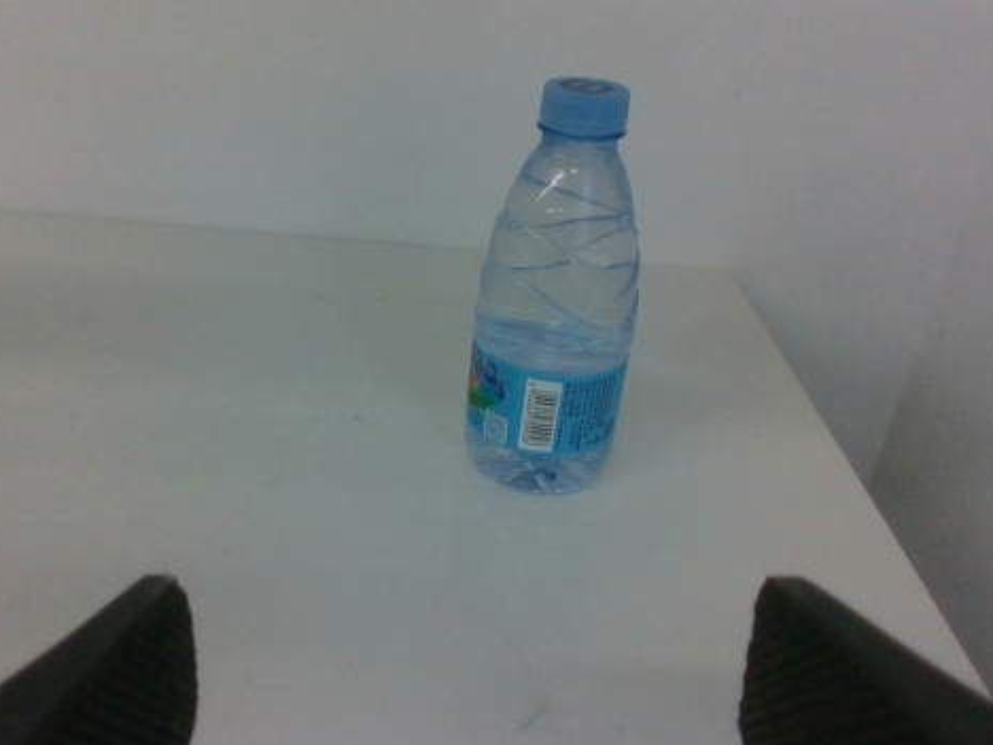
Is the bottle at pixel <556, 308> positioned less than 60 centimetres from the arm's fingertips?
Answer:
yes
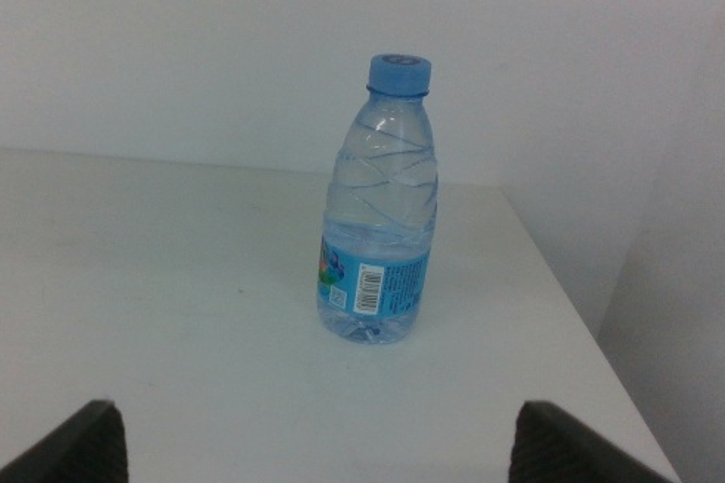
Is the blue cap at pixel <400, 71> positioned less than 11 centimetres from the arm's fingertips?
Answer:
no
